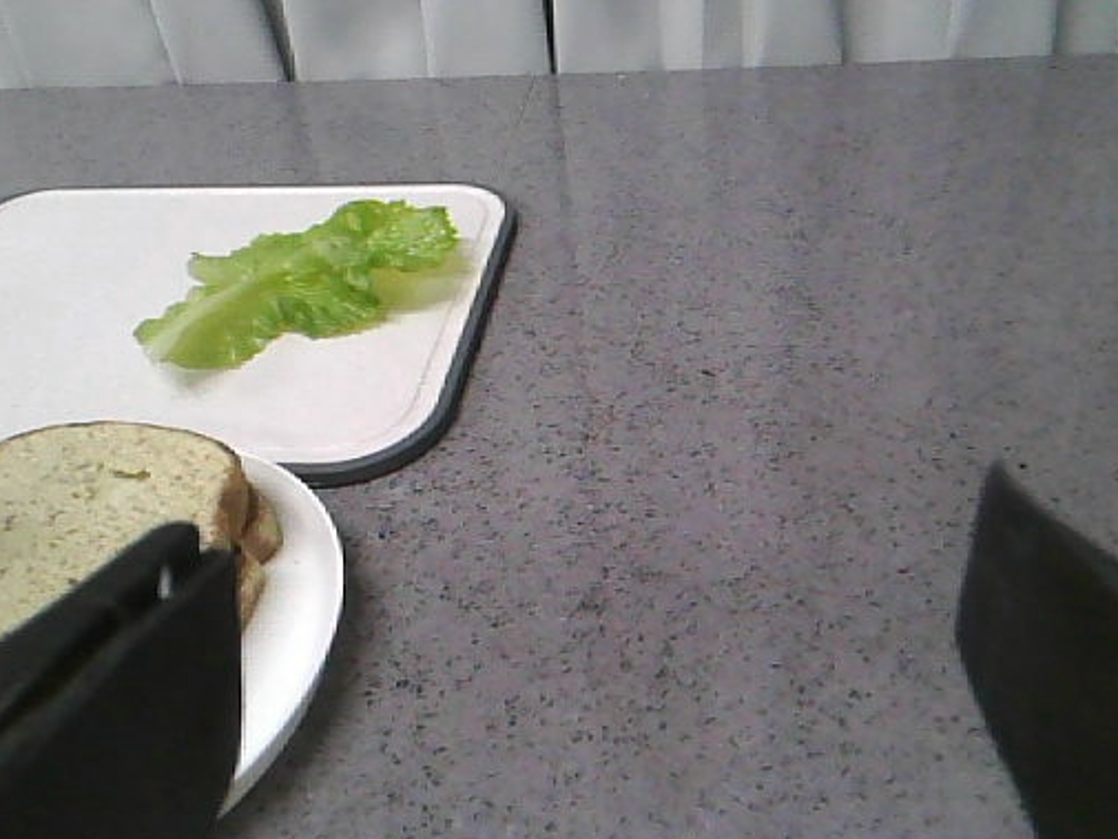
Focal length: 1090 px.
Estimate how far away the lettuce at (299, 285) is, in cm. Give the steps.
Physical span ≈ 15.1 cm
Edges: (137, 340), (456, 232)
Span in the image = √((456 − 137)² + (340 − 232)²) = 337 px
Depth = focal length × physical span ÷ span in the image = 1090 × 15.1 ÷ 337 = 48.8 cm
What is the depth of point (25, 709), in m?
0.079
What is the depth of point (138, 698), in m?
0.095
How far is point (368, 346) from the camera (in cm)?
48.9
